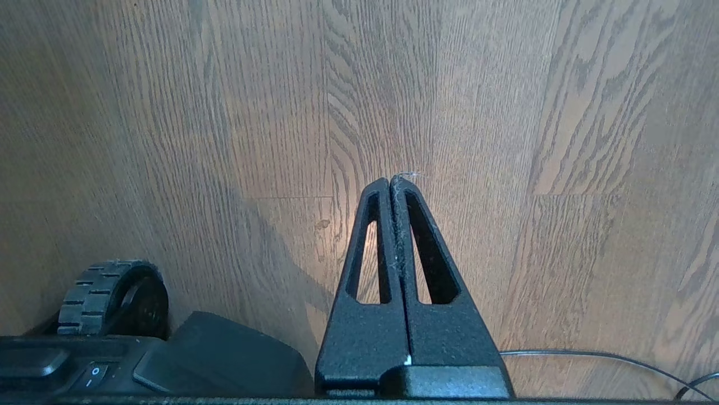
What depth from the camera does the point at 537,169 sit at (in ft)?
1.463

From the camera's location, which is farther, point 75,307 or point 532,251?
point 532,251

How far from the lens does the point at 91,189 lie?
47.7 cm

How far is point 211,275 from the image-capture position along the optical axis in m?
0.529

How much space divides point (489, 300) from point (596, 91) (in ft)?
1.000

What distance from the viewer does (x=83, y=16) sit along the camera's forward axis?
0.391 metres

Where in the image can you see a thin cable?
[590, 353]

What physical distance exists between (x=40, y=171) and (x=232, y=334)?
32.9 centimetres

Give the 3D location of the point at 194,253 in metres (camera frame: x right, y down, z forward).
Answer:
(-0.237, 0.068, 0.515)

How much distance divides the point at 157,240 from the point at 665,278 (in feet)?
2.402

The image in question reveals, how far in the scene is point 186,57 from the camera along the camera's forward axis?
406 mm

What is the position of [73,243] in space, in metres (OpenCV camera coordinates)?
(-0.408, 0.053, 0.513)

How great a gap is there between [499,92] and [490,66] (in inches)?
1.25

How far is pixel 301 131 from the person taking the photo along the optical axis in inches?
17.25

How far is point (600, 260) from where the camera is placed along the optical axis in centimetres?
50.0

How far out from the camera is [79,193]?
48.0cm

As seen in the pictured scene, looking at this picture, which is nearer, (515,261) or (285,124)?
(285,124)
